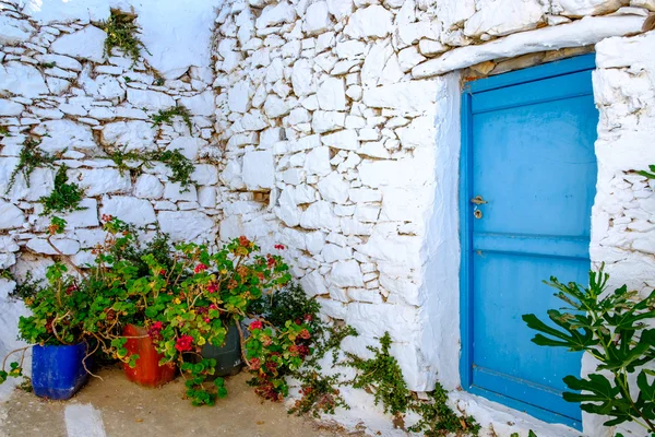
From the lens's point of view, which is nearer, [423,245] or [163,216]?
[423,245]

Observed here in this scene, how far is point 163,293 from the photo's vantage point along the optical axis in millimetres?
3049

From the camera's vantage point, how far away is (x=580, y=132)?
90.8 inches

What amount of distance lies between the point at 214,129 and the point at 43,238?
1.60m

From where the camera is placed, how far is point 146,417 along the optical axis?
9.24 ft

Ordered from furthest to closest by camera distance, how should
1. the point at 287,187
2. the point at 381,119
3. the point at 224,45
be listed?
the point at 224,45 > the point at 287,187 > the point at 381,119

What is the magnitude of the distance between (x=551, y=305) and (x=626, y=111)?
95 cm

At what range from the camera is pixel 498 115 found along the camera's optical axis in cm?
261

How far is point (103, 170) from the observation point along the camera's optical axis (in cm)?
384

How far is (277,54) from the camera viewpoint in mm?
3643

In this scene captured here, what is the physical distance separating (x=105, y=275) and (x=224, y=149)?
155cm

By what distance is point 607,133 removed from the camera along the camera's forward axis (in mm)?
2045

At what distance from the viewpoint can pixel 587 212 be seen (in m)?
2.28

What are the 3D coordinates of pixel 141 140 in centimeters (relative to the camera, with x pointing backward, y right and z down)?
(-402, -150, -63)

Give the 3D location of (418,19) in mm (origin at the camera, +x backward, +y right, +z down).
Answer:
(-2664, 487, -1064)

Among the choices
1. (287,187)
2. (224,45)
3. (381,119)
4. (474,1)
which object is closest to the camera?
(474,1)

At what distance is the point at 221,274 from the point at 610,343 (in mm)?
2076

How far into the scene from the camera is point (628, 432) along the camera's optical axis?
6.53 feet

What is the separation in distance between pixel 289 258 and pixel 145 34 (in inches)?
87.8

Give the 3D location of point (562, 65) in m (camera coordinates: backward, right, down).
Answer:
(-2.31, 1.09, -0.71)

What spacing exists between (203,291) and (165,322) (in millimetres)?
303

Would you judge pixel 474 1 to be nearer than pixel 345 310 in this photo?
Yes

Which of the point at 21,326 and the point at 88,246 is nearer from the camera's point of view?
the point at 21,326
